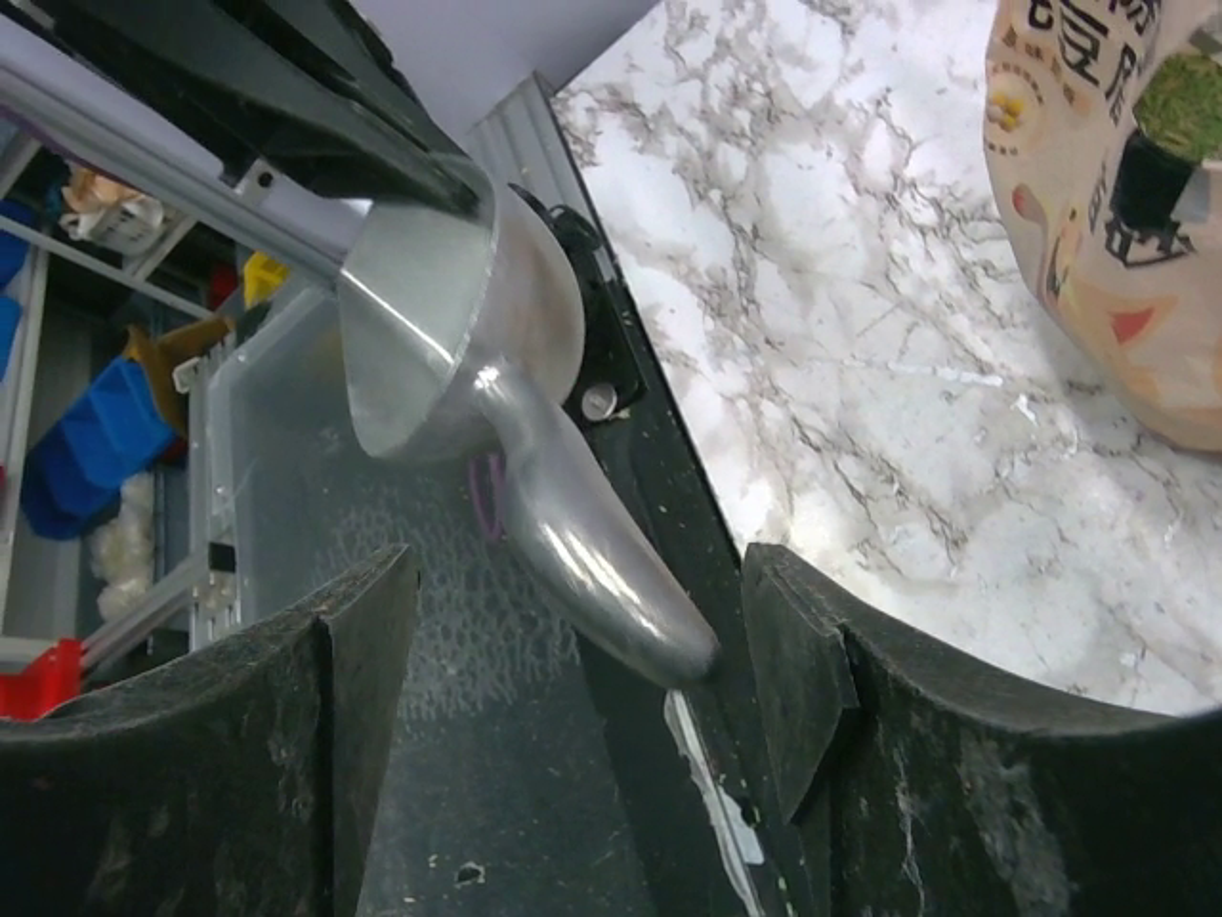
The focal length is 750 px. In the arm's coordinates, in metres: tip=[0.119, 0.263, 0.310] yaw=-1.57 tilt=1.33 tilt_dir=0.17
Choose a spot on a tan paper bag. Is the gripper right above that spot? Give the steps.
Tan paper bag: at (1131, 285)
Going straight down, the gripper lands at: (580, 554)
Error right in the picture ≈ 0.116 m
Error up in the picture ≈ 0.101 m
Picture right, in the arm's axes = (cos(yaw), sin(yaw)) = (cos(-1.57), sin(-1.57)) = (0.001, -1.000)
Picture up, in the arm's axes = (-sin(yaw), cos(yaw)) = (1.000, 0.001)
Move = error right × picture right + error up × picture up = 0.116 × (0.001, -1.000) + 0.101 × (1.000, 0.001) = (0.101, -0.116) m
Target = tip + move = (0.119, 0.263) + (0.101, -0.116) = (0.220, 0.147) m
Length of the move = √(0.101² + (-0.116)²) = 0.154 m
Lined up (within 0.02 m)? 0.154 ≥ 0.02, so no
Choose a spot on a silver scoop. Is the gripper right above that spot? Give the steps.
Silver scoop: at (499, 306)
Going straight down, the gripper lands at: (580, 554)
Error right in the picture ≈ -0.014 m
Error up in the picture ≈ 0.057 m
Picture right, in the arm's axes = (cos(yaw), sin(yaw)) = (cos(-1.57), sin(-1.57)) = (0.001, -1.000)
Picture up, in the arm's axes = (-sin(yaw), cos(yaw)) = (1.000, 0.001)
Move = error right × picture right + error up × picture up = -0.014 × (0.001, -1.000) + 0.057 × (1.000, 0.001) = (0.057, 0.014) m
Target = tip + move = (0.119, 0.263) + (0.057, 0.014) = (0.176, 0.277) m
Length of the move = √(0.057² + 0.014²) = 0.059 m
Lined up (within 0.02 m)? 0.059 ≥ 0.02, so no
